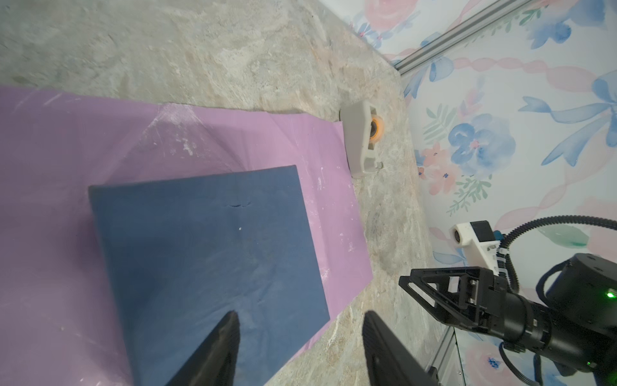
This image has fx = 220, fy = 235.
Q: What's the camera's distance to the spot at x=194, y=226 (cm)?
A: 12.0 centimeters
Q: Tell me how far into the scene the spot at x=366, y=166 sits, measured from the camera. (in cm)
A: 36.7 centimeters
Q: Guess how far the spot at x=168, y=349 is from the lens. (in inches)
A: 4.1 inches
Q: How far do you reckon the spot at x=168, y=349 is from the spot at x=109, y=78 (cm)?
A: 18.7 centimeters
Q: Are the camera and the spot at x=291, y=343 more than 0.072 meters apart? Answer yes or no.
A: yes
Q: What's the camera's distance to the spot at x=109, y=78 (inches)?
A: 6.6 inches
